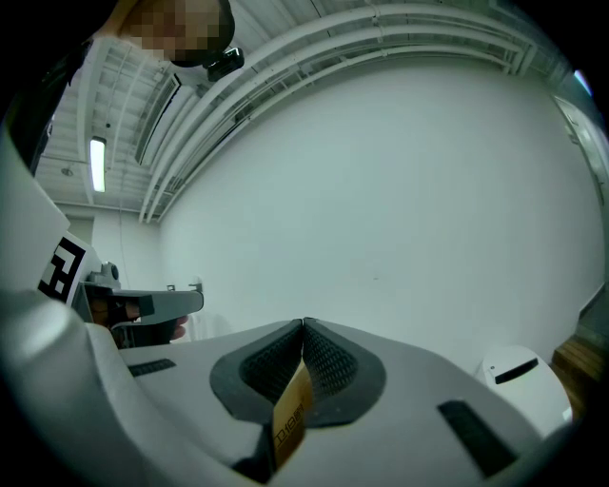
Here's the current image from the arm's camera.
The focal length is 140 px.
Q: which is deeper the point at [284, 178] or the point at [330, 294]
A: The point at [284, 178]
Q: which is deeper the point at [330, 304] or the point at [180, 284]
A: The point at [180, 284]
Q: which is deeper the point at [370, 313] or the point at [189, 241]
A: The point at [189, 241]
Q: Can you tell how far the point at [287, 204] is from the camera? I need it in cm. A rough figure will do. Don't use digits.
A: Ninety-four centimetres
